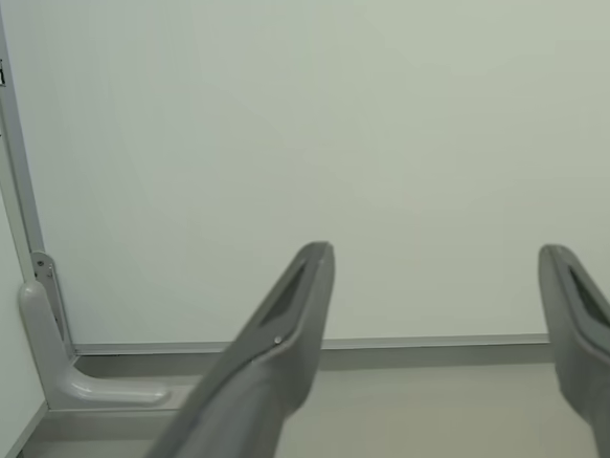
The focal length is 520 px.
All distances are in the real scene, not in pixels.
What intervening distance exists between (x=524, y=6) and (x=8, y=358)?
0.765 metres

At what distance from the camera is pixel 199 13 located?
659 millimetres

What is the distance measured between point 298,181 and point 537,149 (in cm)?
35.1

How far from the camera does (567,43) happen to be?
645 millimetres

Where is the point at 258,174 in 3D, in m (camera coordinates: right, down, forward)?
(-0.060, -0.075, 0.738)

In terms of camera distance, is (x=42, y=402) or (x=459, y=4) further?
(x=42, y=402)

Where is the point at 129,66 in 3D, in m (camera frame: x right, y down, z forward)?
(-0.211, -0.201, 0.689)

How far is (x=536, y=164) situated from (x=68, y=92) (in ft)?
2.070

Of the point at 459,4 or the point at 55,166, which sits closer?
the point at 459,4

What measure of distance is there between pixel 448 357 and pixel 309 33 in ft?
1.939

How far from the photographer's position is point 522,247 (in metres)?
0.766

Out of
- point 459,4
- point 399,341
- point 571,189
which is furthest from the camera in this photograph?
point 399,341

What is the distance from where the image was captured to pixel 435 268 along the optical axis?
0.785 meters

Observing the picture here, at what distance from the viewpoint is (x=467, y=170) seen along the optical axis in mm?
721

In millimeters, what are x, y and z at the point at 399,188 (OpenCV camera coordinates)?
(137, -60, 736)

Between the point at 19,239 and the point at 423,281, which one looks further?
the point at 423,281

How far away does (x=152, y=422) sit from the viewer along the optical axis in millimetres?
746

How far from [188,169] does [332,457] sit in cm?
44.2

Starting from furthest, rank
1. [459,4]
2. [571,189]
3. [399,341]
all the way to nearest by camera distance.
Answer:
[399,341] > [571,189] > [459,4]

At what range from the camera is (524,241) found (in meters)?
0.761

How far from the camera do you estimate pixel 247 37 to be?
66.7cm

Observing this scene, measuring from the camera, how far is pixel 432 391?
82.0 centimetres

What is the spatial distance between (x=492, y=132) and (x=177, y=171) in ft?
1.438
